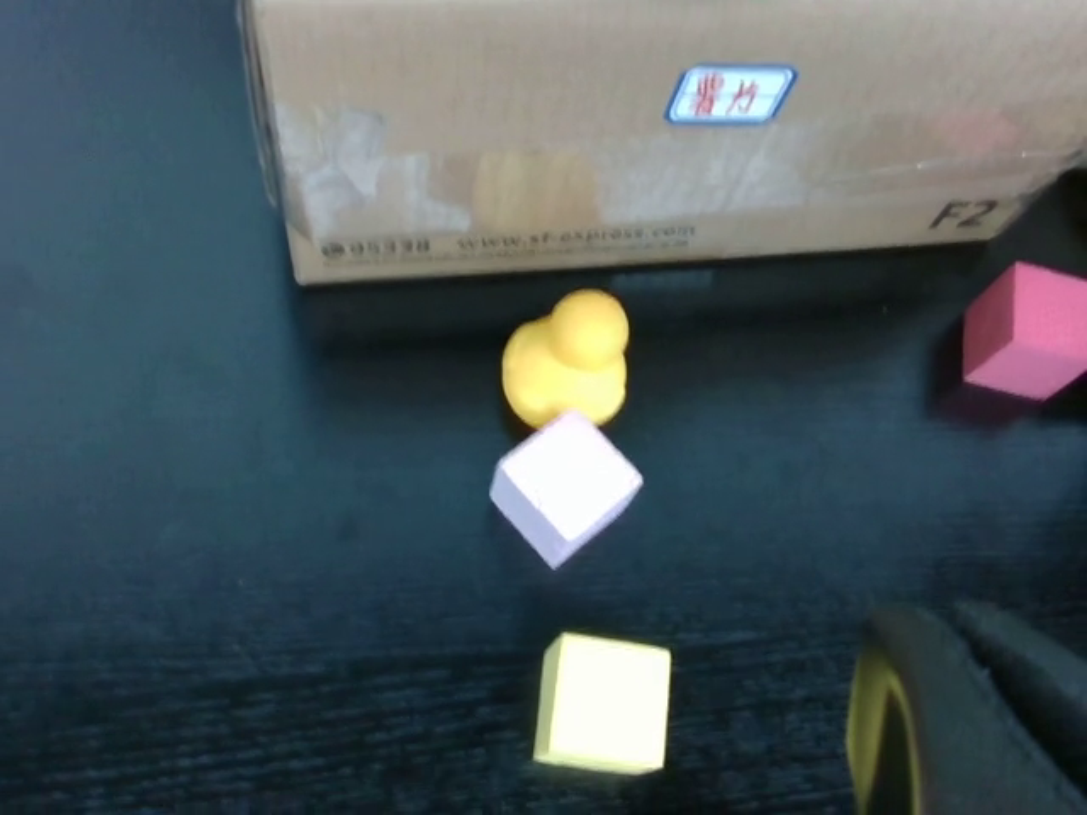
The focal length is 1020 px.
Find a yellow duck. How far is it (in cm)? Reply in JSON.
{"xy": [569, 357], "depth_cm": 37.5}
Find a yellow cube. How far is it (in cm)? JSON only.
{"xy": [603, 700], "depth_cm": 32.3}
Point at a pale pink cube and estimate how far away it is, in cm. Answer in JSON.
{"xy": [564, 486], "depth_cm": 35.0}
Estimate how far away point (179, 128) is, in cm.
43.2
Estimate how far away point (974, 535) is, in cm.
40.6
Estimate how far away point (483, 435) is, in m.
0.393
